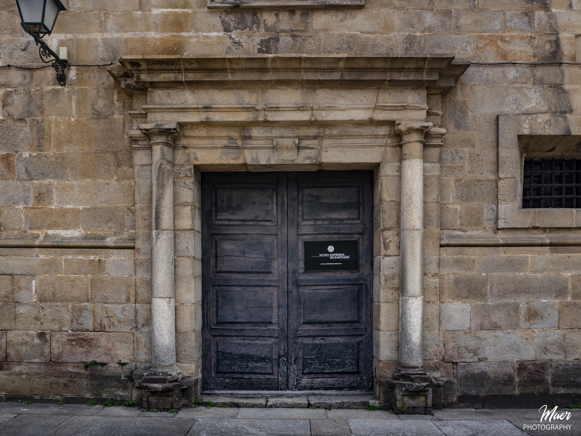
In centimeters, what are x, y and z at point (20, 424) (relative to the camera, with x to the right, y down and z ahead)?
(-236, 181, 339)

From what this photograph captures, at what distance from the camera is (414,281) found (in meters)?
3.72

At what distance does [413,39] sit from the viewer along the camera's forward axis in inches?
154

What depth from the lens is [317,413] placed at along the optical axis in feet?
12.1

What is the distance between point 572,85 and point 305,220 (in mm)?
3046

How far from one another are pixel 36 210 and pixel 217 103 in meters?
2.18

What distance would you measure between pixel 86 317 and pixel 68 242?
0.79 m

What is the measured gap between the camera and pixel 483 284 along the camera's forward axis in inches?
153

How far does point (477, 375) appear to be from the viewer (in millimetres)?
3859

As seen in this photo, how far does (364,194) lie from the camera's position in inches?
165

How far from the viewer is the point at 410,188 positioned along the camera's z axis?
373 cm

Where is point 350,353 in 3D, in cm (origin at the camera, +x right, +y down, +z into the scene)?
(64, 146, 416)

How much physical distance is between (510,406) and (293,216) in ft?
9.46

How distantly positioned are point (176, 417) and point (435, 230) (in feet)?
9.93

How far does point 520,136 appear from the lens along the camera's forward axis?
3945mm

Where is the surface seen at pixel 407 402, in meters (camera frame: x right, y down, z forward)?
(1.10, 1.73, 3.63)

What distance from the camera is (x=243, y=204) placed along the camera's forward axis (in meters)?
4.19

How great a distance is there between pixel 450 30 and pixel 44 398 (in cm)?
554
